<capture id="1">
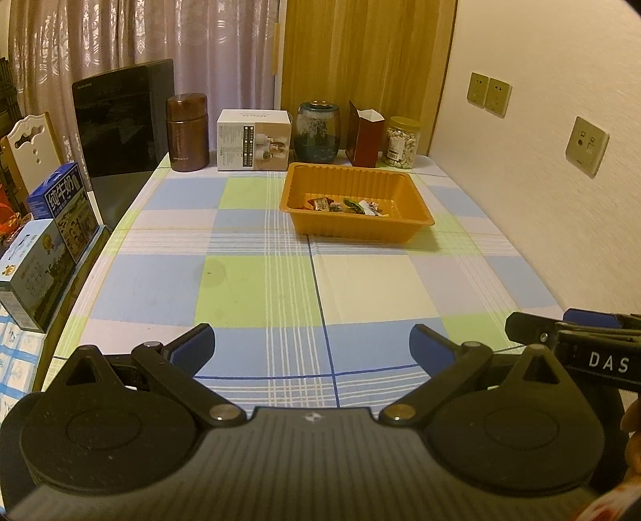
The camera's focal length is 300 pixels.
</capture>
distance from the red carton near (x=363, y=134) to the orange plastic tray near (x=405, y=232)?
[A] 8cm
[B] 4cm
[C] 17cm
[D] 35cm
D
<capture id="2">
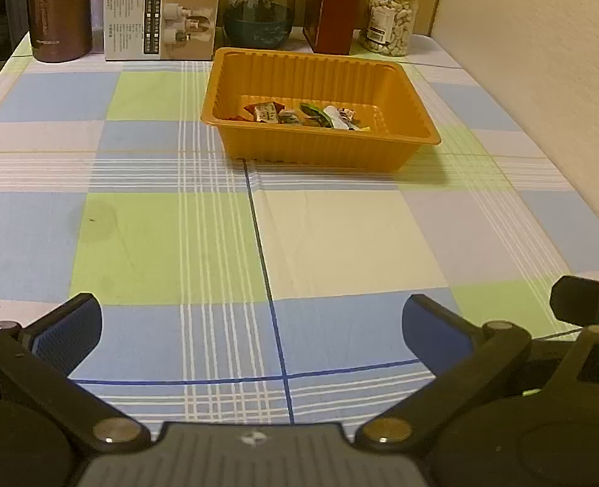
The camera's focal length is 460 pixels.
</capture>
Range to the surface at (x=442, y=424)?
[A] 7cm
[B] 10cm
A
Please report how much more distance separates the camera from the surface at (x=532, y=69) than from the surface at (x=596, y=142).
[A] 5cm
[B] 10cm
B
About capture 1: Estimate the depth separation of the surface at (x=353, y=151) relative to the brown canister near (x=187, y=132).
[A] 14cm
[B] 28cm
A
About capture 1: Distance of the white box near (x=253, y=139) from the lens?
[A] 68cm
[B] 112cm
A
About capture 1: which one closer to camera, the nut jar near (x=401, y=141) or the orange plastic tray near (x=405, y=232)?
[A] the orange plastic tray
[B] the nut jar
A
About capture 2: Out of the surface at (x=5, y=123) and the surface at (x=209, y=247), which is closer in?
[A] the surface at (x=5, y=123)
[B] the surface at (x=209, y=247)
B
